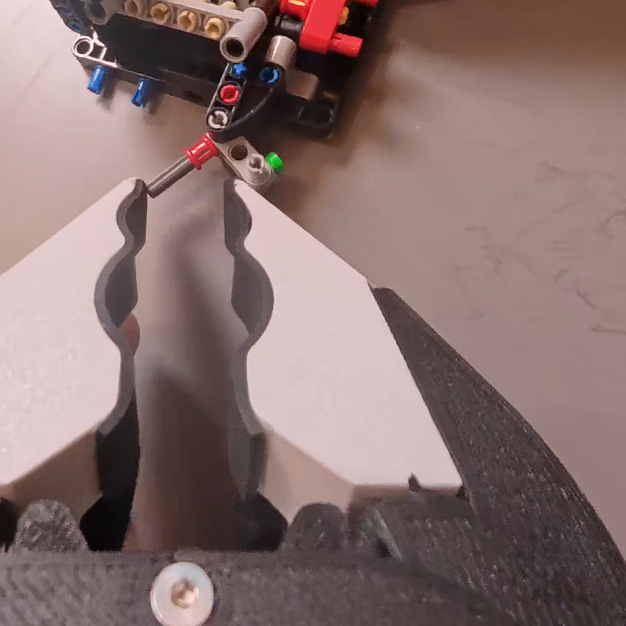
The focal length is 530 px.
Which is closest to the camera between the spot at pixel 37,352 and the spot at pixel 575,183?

spot at pixel 37,352

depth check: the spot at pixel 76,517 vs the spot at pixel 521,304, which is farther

spot at pixel 521,304

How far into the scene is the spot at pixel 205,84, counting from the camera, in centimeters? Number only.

14.6

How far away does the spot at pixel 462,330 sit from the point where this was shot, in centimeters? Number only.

16.5

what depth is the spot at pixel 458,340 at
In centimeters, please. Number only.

16.5

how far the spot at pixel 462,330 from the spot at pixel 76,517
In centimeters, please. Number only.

12.0

